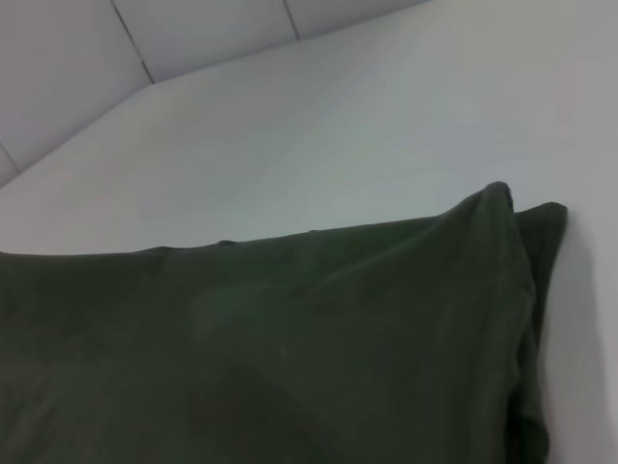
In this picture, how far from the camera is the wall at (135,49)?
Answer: 1.275 m
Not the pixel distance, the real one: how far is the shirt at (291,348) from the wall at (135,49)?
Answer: 1.122 m
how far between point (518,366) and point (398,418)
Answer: 0.058 m
